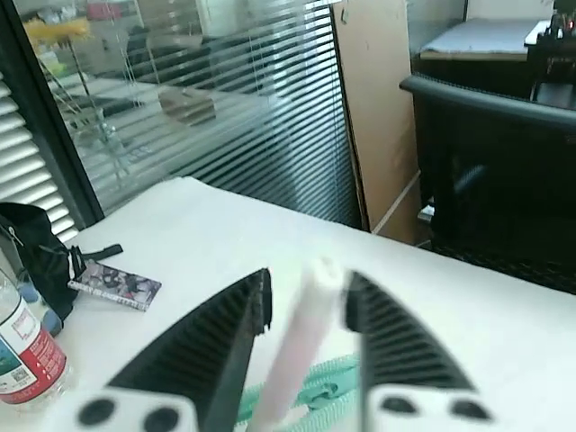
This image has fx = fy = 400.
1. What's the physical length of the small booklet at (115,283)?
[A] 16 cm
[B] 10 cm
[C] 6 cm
[B] 10 cm
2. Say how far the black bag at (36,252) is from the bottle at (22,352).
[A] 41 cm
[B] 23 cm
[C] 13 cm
[C] 13 cm
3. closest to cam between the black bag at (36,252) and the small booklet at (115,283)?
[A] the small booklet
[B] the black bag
[B] the black bag
